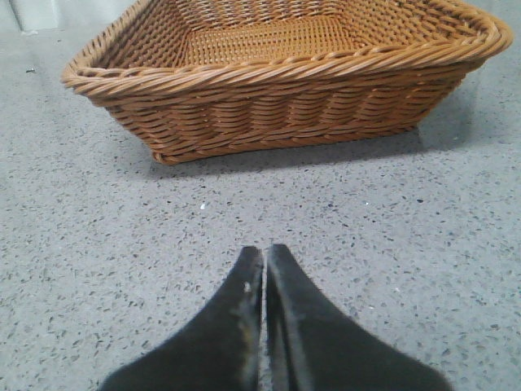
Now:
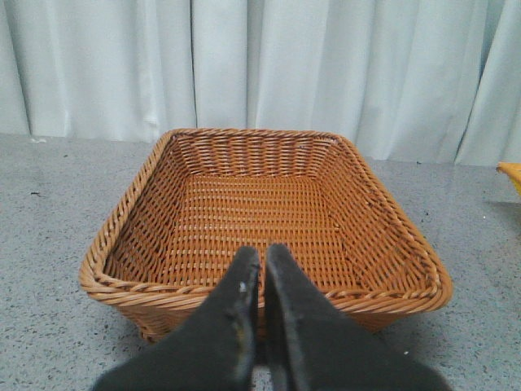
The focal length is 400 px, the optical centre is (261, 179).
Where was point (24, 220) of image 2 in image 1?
[21, 91]
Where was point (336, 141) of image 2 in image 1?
out of view
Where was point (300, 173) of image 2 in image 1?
[316, 13]
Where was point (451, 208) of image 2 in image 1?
hidden
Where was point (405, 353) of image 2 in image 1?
[455, 138]
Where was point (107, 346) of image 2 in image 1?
[118, 171]
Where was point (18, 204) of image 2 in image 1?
[14, 81]
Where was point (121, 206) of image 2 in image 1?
[107, 30]
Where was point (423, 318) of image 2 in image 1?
[473, 109]
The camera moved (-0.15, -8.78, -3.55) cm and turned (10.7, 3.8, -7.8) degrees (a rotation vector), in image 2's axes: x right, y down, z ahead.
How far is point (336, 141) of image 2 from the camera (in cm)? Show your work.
Same point in image 1: out of view, so can't triangulate
Depth by eye ≈ 52.5 cm
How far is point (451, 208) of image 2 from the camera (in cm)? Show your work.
Same point in image 1: hidden, so can't triangulate
Depth by eye ≈ 51.4 cm
